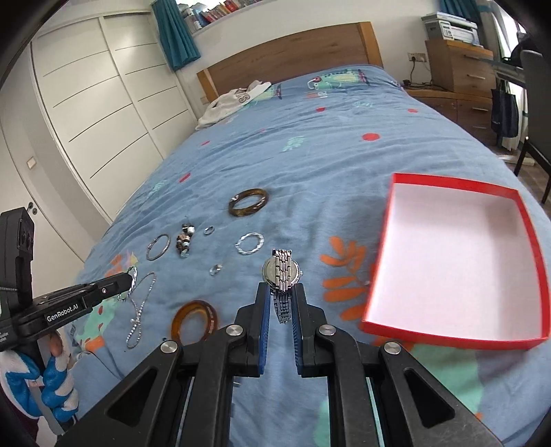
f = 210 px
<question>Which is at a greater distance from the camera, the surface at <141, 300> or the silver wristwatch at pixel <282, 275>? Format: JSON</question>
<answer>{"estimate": "surface at <141, 300>"}</answer>
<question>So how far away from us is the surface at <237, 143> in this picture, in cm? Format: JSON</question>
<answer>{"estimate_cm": 66.3}</answer>
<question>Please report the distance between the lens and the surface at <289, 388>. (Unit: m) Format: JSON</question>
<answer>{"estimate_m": 0.158}</answer>
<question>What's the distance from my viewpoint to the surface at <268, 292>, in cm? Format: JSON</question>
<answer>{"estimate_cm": 11.1}</answer>
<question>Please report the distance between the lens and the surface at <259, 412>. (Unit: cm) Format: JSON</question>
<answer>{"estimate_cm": 14.9}</answer>
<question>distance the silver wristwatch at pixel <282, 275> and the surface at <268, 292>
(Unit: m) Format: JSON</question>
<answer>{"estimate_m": 0.014}</answer>
